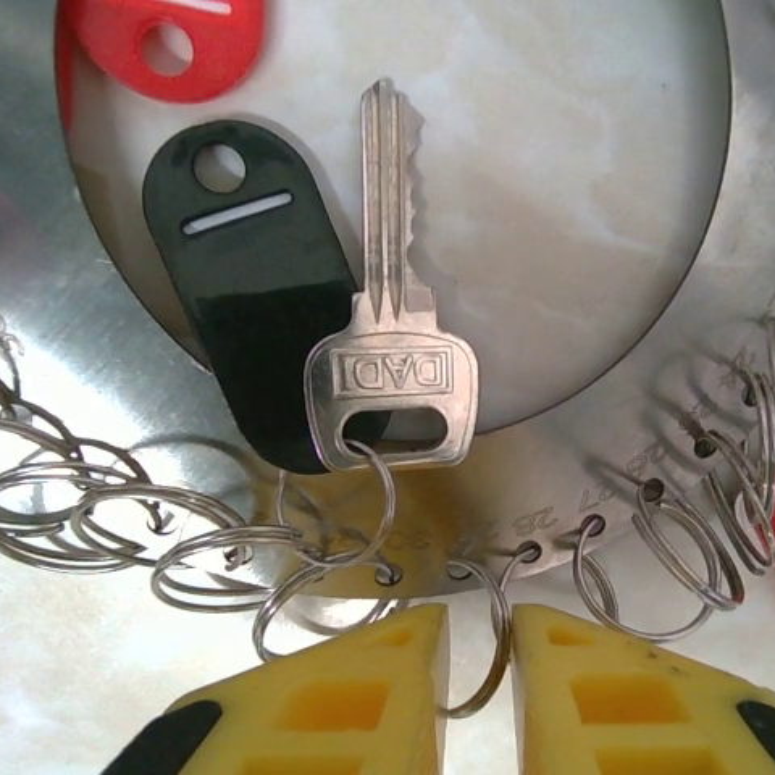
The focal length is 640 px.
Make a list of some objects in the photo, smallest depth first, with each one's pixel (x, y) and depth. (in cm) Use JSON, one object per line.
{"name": "red plastic key tag", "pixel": [226, 36], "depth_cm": 8.0}
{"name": "black plastic key tag", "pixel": [260, 275], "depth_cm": 8.4}
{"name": "silver metal key", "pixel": [393, 354], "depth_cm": 8.9}

